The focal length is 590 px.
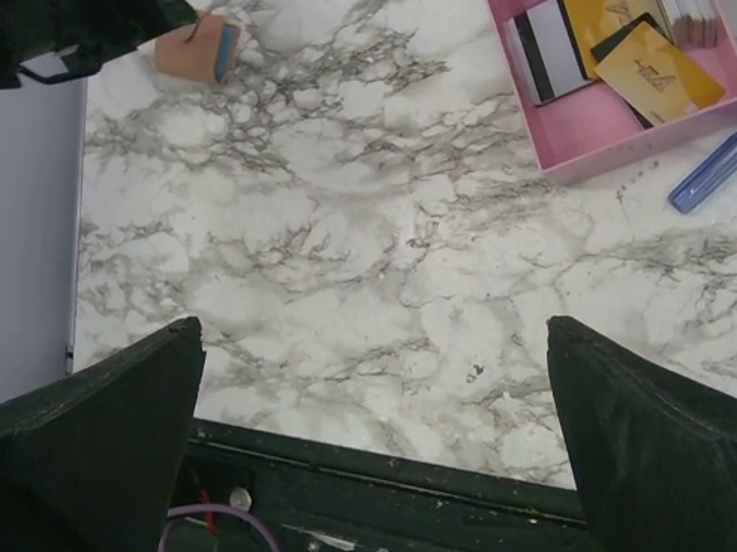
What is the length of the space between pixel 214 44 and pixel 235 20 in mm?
43

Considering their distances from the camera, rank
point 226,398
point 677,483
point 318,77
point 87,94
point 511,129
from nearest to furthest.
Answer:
point 677,483, point 511,129, point 318,77, point 226,398, point 87,94

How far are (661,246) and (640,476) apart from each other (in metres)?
0.420

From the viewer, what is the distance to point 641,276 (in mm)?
468

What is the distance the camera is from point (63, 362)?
0.881 meters

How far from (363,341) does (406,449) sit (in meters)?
0.113

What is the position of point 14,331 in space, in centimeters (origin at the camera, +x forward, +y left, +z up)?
(82.1, 48.4, -7.5)

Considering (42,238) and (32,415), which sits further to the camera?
(42,238)

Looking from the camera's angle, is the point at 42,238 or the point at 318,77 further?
the point at 42,238

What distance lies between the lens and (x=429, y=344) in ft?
1.843

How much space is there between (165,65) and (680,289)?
2.051 feet

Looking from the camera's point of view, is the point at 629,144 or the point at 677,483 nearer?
the point at 677,483

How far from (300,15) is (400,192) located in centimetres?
24.3

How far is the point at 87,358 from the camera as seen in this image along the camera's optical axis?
82.2 centimetres

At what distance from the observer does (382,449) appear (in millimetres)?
586

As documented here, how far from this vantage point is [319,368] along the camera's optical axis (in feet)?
2.050

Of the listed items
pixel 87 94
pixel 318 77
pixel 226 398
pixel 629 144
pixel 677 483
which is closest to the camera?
pixel 677 483

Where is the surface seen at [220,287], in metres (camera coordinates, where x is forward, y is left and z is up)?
(0.696, 0.172, -0.014)

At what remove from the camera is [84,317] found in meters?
0.823

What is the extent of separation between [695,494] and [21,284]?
3.008 ft

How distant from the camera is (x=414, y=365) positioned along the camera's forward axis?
570 mm

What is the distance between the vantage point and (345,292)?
61.0 centimetres

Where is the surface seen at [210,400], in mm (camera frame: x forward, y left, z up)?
(703, 185, -146)
